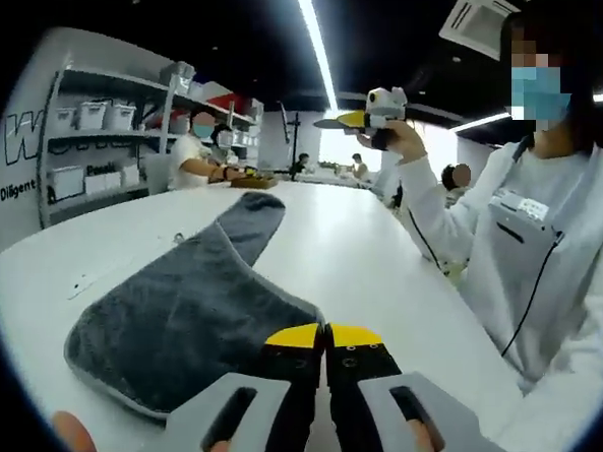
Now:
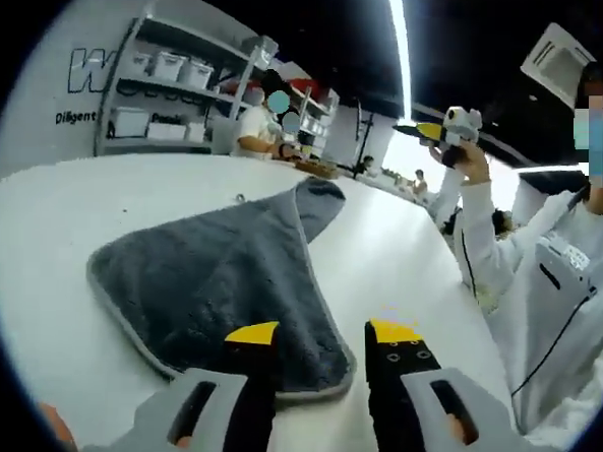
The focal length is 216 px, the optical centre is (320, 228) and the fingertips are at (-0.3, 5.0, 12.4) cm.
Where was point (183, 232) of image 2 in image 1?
[131, 293]
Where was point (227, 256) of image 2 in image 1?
[175, 308]
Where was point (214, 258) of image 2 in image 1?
[164, 314]
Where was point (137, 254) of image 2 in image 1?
[98, 327]
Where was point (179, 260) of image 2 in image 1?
[135, 322]
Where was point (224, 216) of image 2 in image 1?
[165, 264]
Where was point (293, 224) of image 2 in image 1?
[228, 255]
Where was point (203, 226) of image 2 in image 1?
[148, 280]
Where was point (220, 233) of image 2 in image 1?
[164, 283]
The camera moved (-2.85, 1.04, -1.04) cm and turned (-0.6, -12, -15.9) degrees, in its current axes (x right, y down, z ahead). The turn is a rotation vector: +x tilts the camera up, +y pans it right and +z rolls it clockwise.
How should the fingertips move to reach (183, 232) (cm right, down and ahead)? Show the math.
In image 1: (131, 293)
Lens distortion: too large to triangulate
Depth ≈ 23.8 cm
Right of the camera ≈ -17.7 cm
Down from the camera ≈ 0.5 cm
From the fingertips = (right, down, depth) − fingertips = (-17.7, 0.5, 23.8) − (-0.3, 5.0, 12.4) = (-17.4, -4.5, 11.4) cm
Between the fingers? no
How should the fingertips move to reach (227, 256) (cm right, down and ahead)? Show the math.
In image 1: (175, 308)
Lens distortion: too large to triangulate
Depth ≈ 22.5 cm
Right of the camera ≈ -10.5 cm
Down from the camera ≈ 3.2 cm
From the fingertips = (right, down, depth) − fingertips = (-10.5, 3.2, 22.5) − (-0.3, 5.0, 12.4) = (-10.2, -1.8, 10.1) cm
Between the fingers? no
